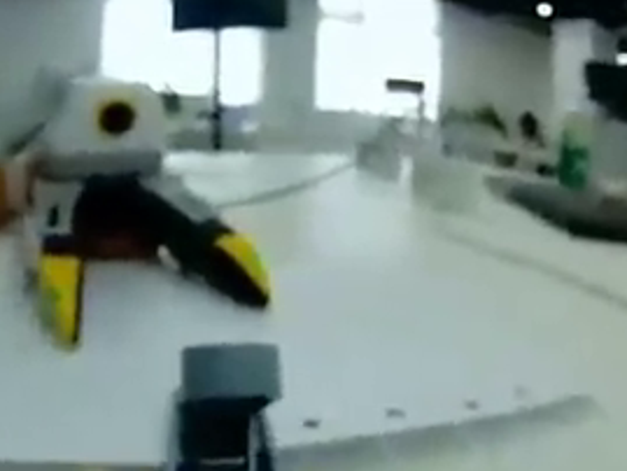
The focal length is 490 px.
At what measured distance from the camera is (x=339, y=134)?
15.513 ft

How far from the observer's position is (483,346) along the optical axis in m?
0.236

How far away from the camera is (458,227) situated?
515 mm

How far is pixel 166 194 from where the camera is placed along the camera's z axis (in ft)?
0.975

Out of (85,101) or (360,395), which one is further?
(85,101)

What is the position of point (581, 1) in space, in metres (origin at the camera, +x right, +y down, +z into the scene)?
(3.164, -2.635, 4.598)

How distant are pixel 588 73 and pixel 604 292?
13.632 feet

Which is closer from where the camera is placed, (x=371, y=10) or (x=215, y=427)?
(x=215, y=427)

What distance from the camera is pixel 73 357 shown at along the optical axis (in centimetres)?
18.8

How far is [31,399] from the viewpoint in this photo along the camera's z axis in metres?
0.153

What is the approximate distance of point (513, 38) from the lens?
5289 millimetres

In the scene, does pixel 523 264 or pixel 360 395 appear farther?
pixel 523 264

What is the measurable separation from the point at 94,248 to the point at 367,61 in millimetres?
4864

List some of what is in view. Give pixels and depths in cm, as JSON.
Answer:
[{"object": "paper", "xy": [145, 385], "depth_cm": 17.5}, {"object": "punch", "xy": [227, 448], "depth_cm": 11.4}]

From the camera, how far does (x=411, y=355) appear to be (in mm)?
221

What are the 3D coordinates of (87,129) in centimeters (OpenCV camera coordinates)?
(-13.1, -6.5, 26.6)

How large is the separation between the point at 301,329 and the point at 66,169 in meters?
0.173

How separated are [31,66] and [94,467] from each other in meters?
4.486
